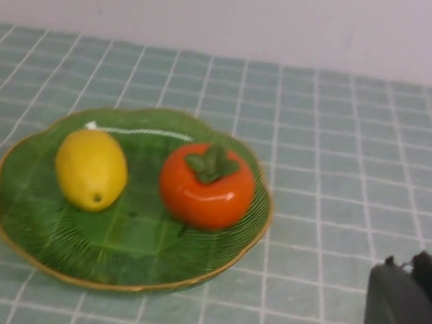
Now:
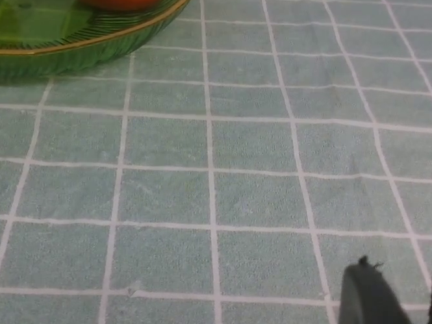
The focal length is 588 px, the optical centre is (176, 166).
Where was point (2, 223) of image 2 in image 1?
out of view
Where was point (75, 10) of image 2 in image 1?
[170, 222]
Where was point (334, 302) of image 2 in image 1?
out of view
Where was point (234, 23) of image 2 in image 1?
[291, 248]
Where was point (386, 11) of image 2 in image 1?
[420, 248]
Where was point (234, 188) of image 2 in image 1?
out of view
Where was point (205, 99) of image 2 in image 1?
out of view
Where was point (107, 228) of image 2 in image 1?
out of view
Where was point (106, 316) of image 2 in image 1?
out of view
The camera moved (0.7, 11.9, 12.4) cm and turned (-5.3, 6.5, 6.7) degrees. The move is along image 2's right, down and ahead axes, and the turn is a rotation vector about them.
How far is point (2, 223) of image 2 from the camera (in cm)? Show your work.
In image 1: out of view, so can't triangulate
Depth ~ 27.6 cm
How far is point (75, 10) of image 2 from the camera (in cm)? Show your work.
In image 1: (170, 222)
Lens distortion: small
Corrected for the turn = (170, 222) rotated by (5.3, -6.5, -6.7) degrees = (107, 172)
Shift in y = 172 - 10 = 162 px
Pixels from centre = 172 - 166 = 6 px
Depth = (focal length * move down - pixels from centre * move ahead) / shift = (588 * 11.9 - 6 * 12.4) / 162 = (6997.2 - 74.4) / 162 = 6922.8 / 162 = 42.7 cm
